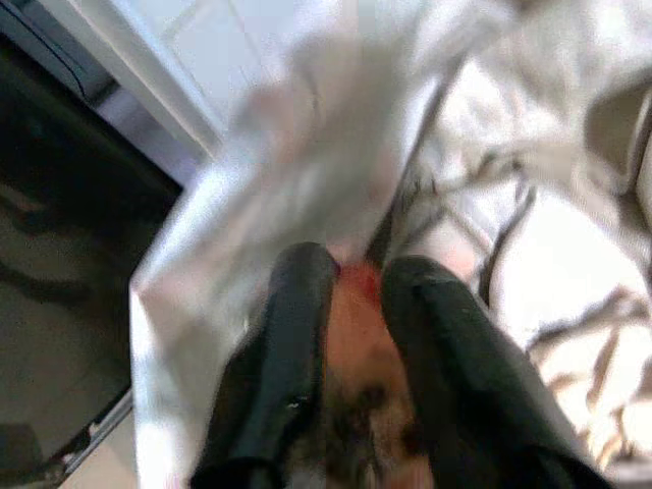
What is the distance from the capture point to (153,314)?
126 mm

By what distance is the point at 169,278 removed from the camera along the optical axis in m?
0.13

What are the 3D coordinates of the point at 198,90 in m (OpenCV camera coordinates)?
(-0.096, -0.112, 0.307)

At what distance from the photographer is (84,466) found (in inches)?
28.36

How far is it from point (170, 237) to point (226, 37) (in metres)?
0.23

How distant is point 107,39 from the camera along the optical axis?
25.2cm

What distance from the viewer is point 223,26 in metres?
0.29

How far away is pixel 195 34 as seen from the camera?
278 mm

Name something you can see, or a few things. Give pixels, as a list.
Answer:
- reddish-brown garment [357, 347]

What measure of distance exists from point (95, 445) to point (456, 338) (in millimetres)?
863

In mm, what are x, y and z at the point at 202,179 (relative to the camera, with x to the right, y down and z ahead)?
(-36, -18, 121)

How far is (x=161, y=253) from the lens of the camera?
121 mm

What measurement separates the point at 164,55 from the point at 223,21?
0.05 meters

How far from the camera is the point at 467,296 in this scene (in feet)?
0.24
